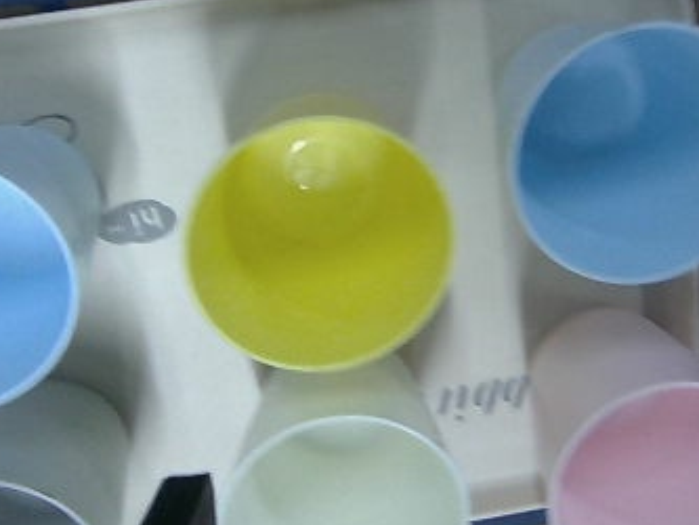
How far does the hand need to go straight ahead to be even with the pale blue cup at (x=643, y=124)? about 180 mm
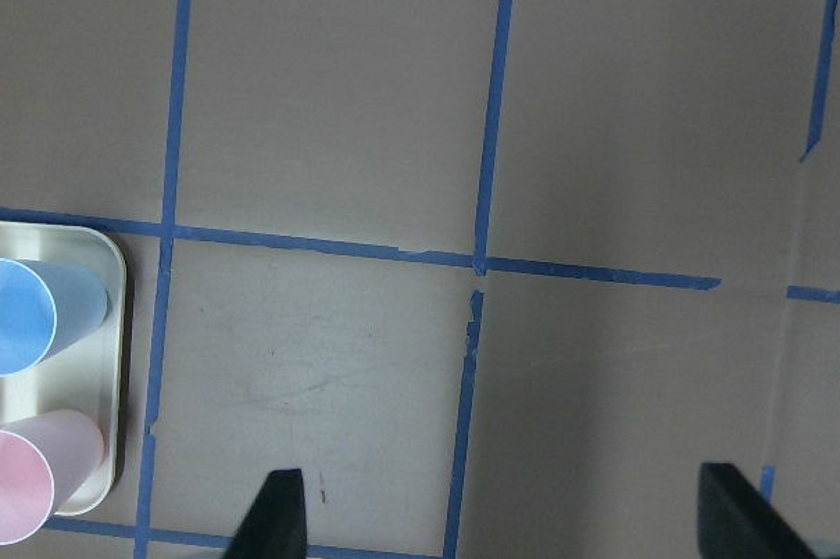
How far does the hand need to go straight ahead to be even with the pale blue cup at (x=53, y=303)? about 248 mm
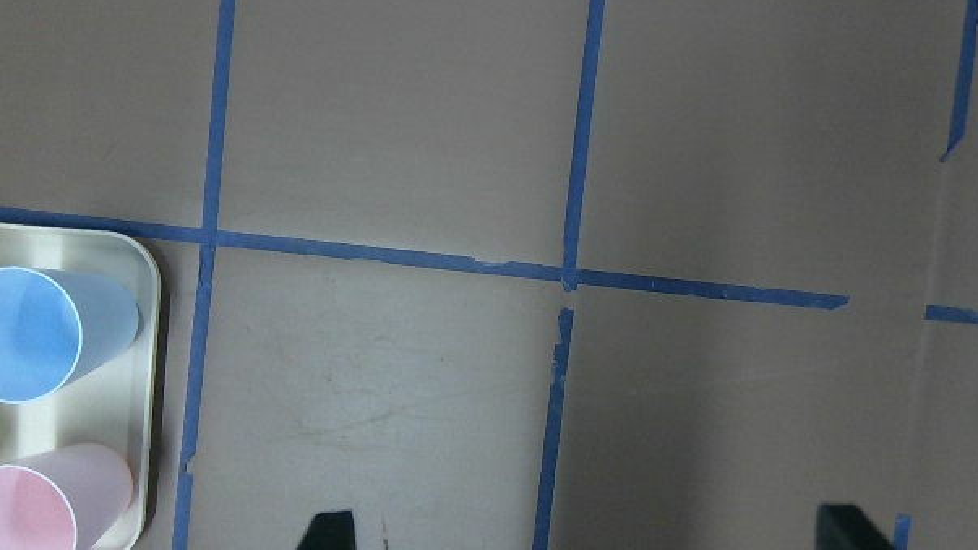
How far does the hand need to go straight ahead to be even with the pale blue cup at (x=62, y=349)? about 317 mm
